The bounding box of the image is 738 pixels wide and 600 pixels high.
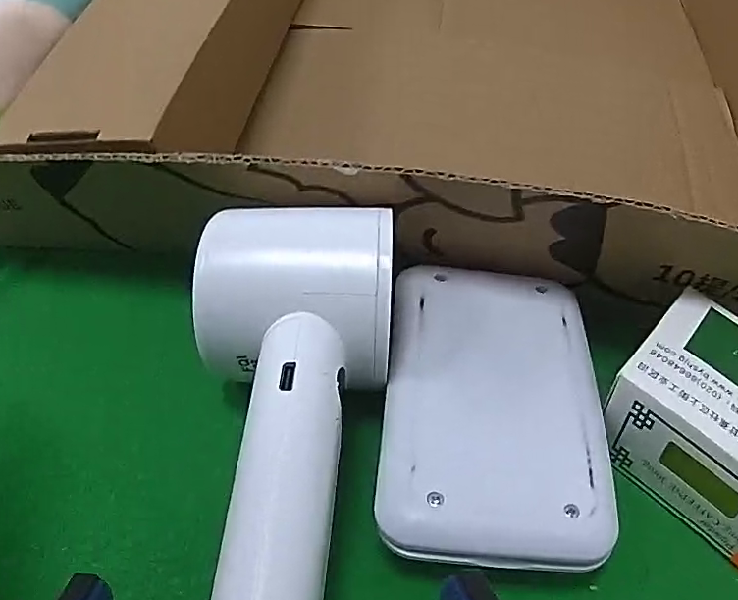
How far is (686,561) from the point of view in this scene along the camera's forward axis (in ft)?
0.502

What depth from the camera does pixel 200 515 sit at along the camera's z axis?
0.158 m

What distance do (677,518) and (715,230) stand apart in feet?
0.288

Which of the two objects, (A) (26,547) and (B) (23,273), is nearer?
(A) (26,547)

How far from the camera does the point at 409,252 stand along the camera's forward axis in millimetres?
200

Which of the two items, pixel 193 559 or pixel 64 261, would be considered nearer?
pixel 193 559

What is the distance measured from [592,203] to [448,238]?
0.157ft

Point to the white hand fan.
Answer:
[274, 486]

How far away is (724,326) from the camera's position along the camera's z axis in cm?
17.4

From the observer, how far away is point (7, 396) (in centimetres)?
18.3

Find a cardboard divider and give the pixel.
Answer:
(215,27)

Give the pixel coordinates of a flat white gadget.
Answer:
(489, 428)

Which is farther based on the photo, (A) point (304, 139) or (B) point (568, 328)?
(A) point (304, 139)

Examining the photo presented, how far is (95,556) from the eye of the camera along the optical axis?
0.147 metres

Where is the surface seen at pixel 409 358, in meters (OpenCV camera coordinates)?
(0.012, 0.017, 0.173)

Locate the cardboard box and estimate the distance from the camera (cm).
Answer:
[470, 201], 17.9 cm

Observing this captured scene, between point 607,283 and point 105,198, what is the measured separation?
0.177 metres

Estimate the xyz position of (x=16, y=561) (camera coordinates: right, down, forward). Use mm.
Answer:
(-103, 75, 143)

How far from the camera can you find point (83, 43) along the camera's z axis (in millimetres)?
241

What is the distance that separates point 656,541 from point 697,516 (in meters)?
0.015

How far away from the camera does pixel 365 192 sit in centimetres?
18.2
